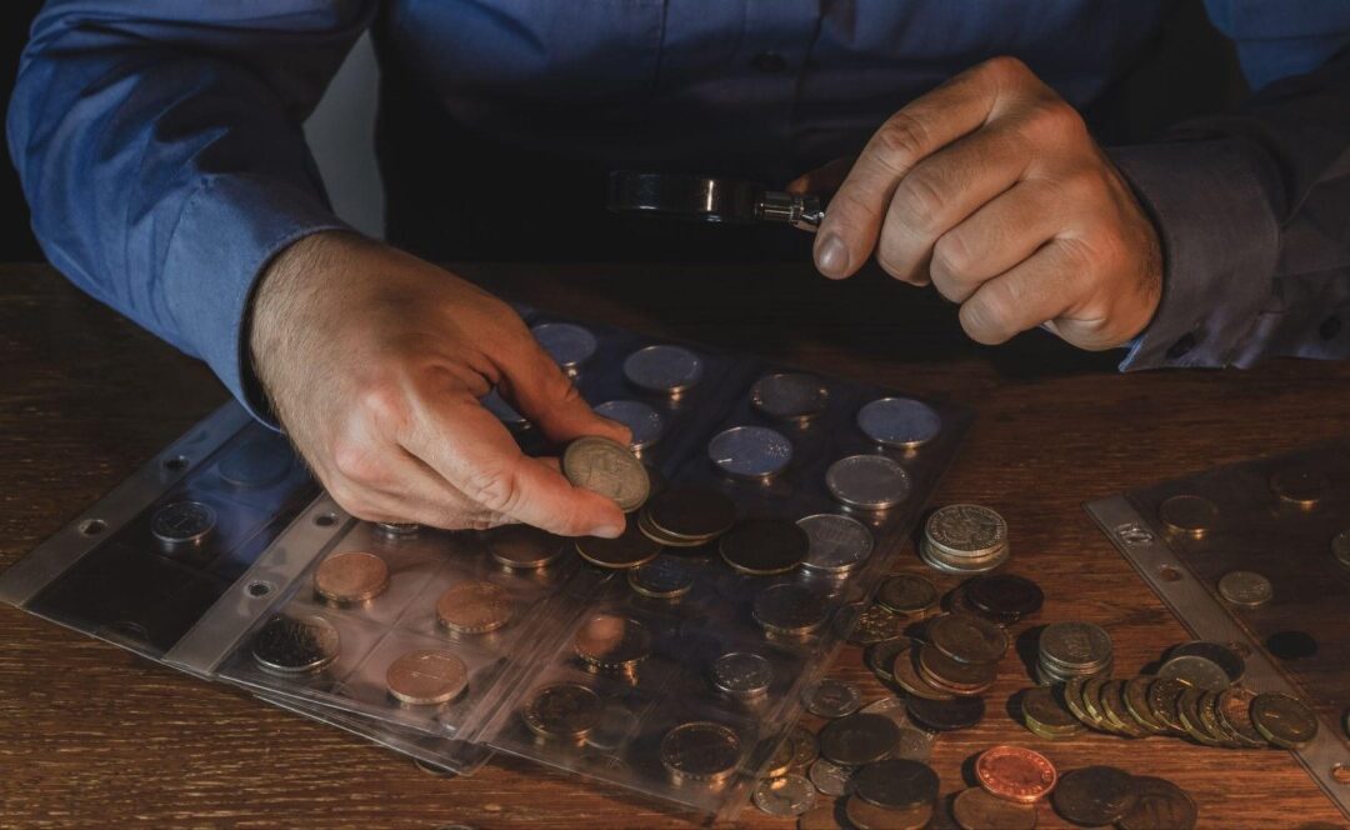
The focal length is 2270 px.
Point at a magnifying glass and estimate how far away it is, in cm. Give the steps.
Pixel: (711, 200)
Endpoints: (609, 186), (823, 210)
Size in the image = √((823 − 609)² + (210 − 186)²) = 215 px
Real size ≈ 8.4 cm
Distance from the camera = focal length × real size / size in the image = 2270 × 8.4 / 215 = 88.7 cm
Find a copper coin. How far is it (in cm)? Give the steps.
Pixel: (426, 678)
Endpoints: (385, 679), (468, 675)
Size in the image = √((468 − 385)² + (679 − 675)²) = 83 px
Real size ≈ 2.9 cm
Distance from the camera = focal length × real size / size in the image = 2270 × 2.9 / 83 = 79.3 cm
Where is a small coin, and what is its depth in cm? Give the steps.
Pixel: (296, 644)
Endpoints: (253, 648), (340, 641)
Size in the image = √((340 − 253)² + (648 − 641)²) = 87 px
Real size ≈ 3.1 cm
Distance from the camera = focal length × real size / size in the image = 2270 × 3.1 / 87 = 80.9 cm
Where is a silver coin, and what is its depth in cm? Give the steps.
Pixel: (899, 423)
Endpoints: (858, 419), (941, 426)
Size in the image = √((941 − 858)² + (426 − 419)²) = 83 px
Real size ≈ 3.4 cm
Distance from the camera = focal length × real size / size in the image = 2270 × 3.4 / 83 = 93.0 cm
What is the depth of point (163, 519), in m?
0.878
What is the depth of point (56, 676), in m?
0.808
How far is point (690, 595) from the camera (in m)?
0.837
